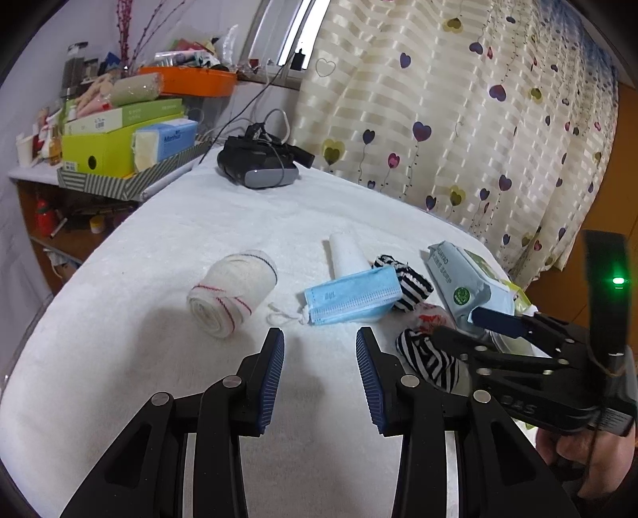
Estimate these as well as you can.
If I'm looking through this camera, how far away is point (279, 412) (cm)? Reply in plain English.
The camera depth at point (279, 412) is 14.7 centimeters.
Can you measure point (279, 412) to point (212, 393) (cm)? Reply in plain English.
The distance of point (279, 412) from point (212, 393) is about 9.7 centimeters.
From the camera's point of view, is point (512, 379) or point (293, 413) farther away? Reply in plain English.
Ranking point (293, 413) and point (512, 379) by depth, the farther comes out as point (293, 413).
Depth-wise, which is further back, point (293, 456) or point (383, 379)? Reply in plain English.
Ranking point (293, 456) and point (383, 379) by depth, the farther comes out as point (293, 456).
Distance of point (335, 338) from the lens (cm)? Reply in plain English.
Point (335, 338) has a depth from the camera of 21.2 centimeters.
Compute the depth of point (212, 393) in camera coordinates. [cm] Reply in plain English.
In camera coordinates, point (212, 393) has a depth of 6.9 centimeters.
